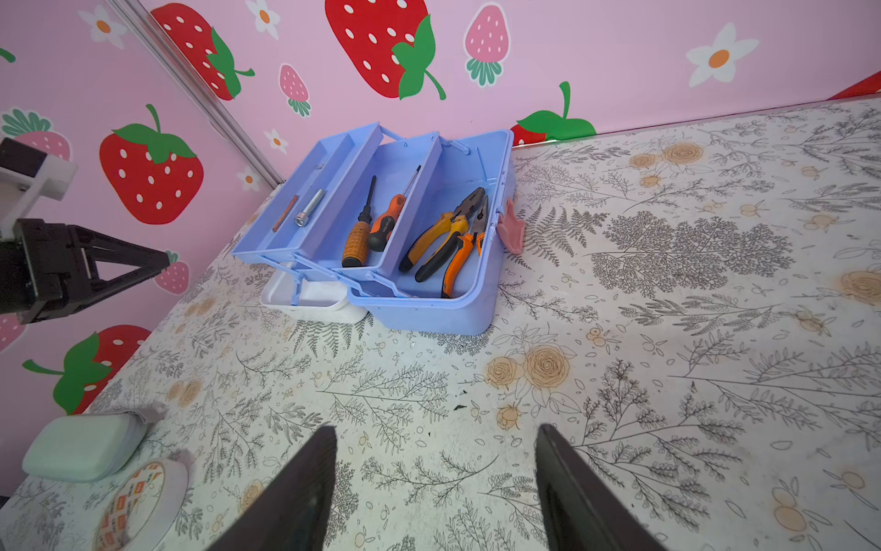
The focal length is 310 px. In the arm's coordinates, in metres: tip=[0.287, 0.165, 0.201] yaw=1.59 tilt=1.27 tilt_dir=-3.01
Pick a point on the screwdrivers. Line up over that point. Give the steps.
Screwdrivers: pixel (376, 224)
Going straight down, the gripper lands at: (527, 529)
Error right in the image: about -0.094 m
Error up in the image: about 0.244 m
Image right, in the arm's axes = (cos(yaw), sin(yaw)) = (cos(1.59), sin(1.59)) = (-0.019, 1.000)
Image up, in the arm's axes = (-sin(yaw), cos(yaw)) = (-1.000, -0.019)
Move = error right * image right + error up * image up = -0.094 * (-0.019, 1.000) + 0.244 * (-1.000, -0.019) = (-0.242, -0.099) m
Goal = tip + move = (0.287, 0.165) + (-0.242, -0.099) = (0.045, 0.066) m
Distance to move = sqrt((-0.242)^2 + (-0.099)^2) = 0.261 m
Lined up already (within 0.02 m)? 0.261 >= 0.02, so no
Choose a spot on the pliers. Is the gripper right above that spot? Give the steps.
Pliers: pixel (448, 244)
Going straight down, the gripper lands at: (527, 529)
Error right in the image: about -0.037 m
Error up in the image: about 0.273 m
Image right, in the arm's axes = (cos(yaw), sin(yaw)) = (cos(1.59), sin(1.59)) = (-0.019, 1.000)
Image up, in the arm's axes = (-sin(yaw), cos(yaw)) = (-1.000, -0.019)
Move = error right * image right + error up * image up = -0.037 * (-0.019, 1.000) + 0.273 * (-1.000, -0.019) = (-0.272, -0.042) m
Goal = tip + move = (0.287, 0.165) + (-0.272, -0.042) = (0.015, 0.123) m
Distance to move = sqrt((-0.272)^2 + (-0.042)^2) = 0.275 m
Lined up (within 0.02 m)? 0.275 >= 0.02, so no
